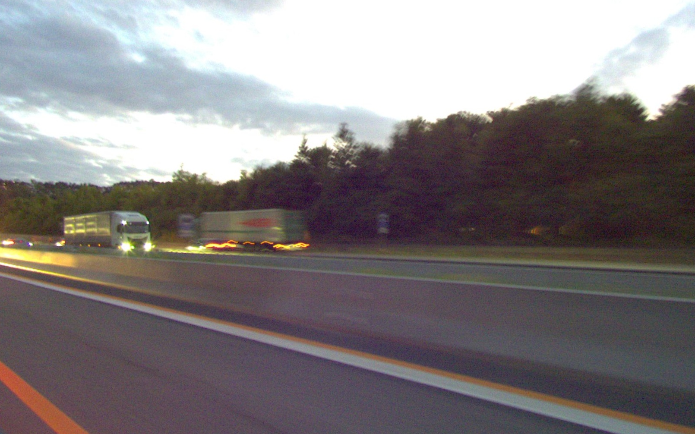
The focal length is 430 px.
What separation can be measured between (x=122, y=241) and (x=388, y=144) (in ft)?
87.7

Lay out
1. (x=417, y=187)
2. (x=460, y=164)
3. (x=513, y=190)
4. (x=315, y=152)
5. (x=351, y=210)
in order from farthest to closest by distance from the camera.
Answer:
(x=315, y=152) > (x=351, y=210) > (x=460, y=164) > (x=417, y=187) > (x=513, y=190)

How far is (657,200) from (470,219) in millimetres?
12756

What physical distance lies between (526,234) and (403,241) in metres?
10.7

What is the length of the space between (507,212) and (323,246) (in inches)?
776

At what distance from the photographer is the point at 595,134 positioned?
114 ft

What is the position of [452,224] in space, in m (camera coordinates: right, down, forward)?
(9.20, 0.64, 38.09)

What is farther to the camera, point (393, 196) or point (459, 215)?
point (393, 196)

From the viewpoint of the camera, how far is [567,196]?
31.2 meters

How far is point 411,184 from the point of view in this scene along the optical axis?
40007mm

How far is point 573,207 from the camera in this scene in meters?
30.7

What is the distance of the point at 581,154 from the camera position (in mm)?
35005

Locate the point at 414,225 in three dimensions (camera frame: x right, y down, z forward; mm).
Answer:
(6256, 824, 40482)

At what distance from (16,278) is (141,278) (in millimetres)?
7816

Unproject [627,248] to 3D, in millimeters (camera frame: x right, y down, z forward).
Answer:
(18176, 2005, 28244)

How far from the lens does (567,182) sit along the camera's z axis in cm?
3623

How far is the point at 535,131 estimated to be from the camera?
39604mm

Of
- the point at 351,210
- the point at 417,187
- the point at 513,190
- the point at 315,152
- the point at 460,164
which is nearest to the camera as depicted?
the point at 513,190

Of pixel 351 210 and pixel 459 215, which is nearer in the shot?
pixel 459 215

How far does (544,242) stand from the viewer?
32075mm

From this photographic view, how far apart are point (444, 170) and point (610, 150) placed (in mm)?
15023

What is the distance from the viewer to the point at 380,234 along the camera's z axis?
4200 centimetres

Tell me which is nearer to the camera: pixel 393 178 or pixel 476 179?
pixel 476 179
